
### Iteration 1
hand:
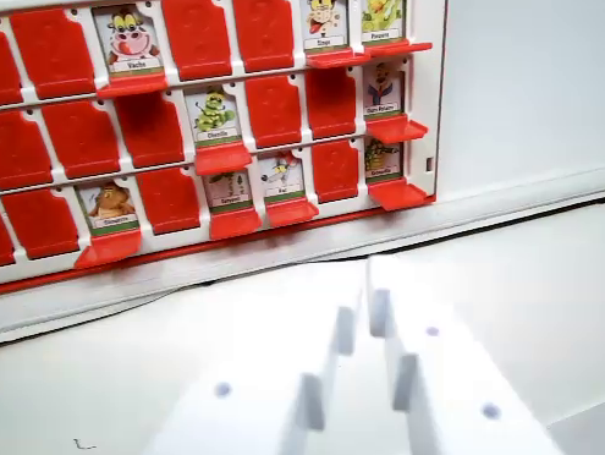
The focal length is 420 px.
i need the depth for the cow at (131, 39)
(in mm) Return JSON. {"result_mm": 204}
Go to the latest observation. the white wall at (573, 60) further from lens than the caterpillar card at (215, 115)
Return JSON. {"result": true}

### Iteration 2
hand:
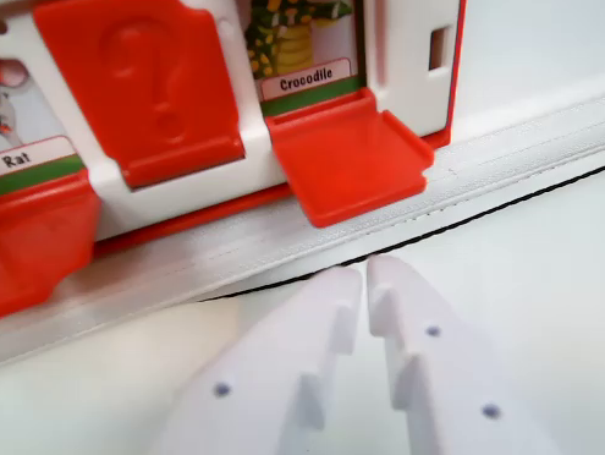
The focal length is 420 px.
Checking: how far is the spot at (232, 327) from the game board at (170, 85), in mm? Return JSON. {"result_mm": 72}

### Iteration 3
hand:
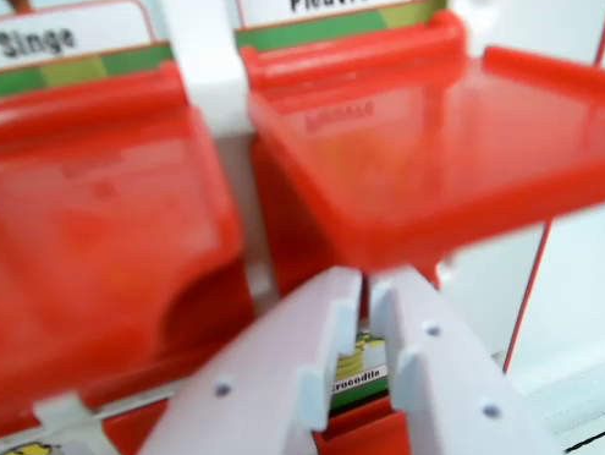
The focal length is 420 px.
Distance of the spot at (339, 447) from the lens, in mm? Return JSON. {"result_mm": 92}
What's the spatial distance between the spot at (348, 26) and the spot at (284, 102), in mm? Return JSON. {"result_mm": 14}
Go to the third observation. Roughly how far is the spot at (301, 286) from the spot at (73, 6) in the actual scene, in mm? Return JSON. {"result_mm": 42}
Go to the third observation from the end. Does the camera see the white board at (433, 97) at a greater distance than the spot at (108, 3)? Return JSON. {"result": true}
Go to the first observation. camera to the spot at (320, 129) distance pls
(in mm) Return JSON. {"result_mm": 237}
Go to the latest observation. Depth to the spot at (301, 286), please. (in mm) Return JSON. {"result_mm": 60}
